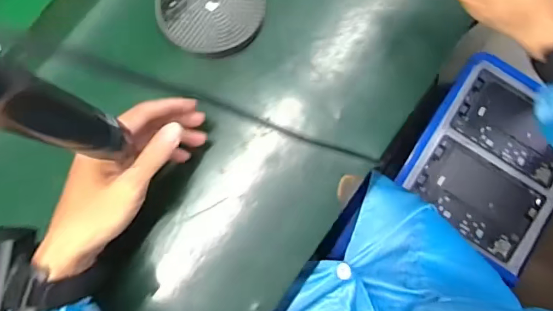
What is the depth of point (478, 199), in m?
0.923
